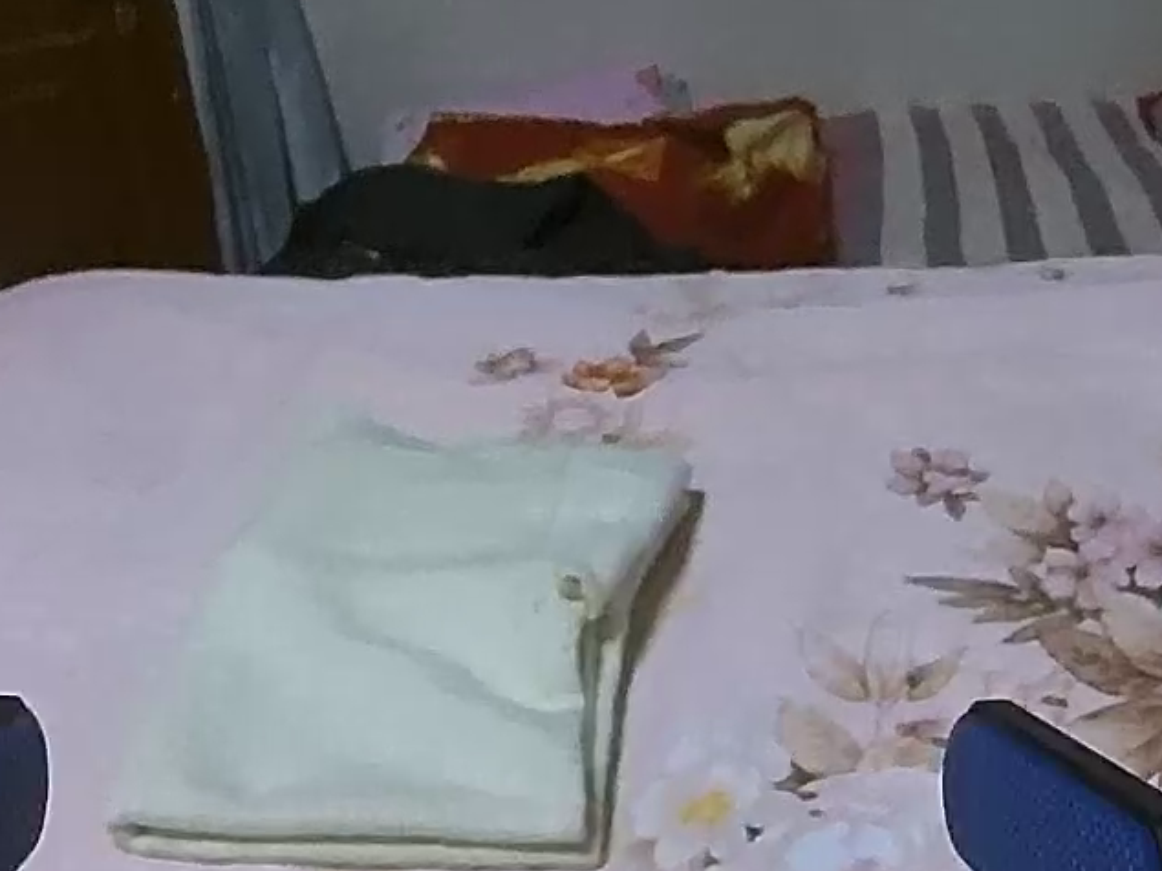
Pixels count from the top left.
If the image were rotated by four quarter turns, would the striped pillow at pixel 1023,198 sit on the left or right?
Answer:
right
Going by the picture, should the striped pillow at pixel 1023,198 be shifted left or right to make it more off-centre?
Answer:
right
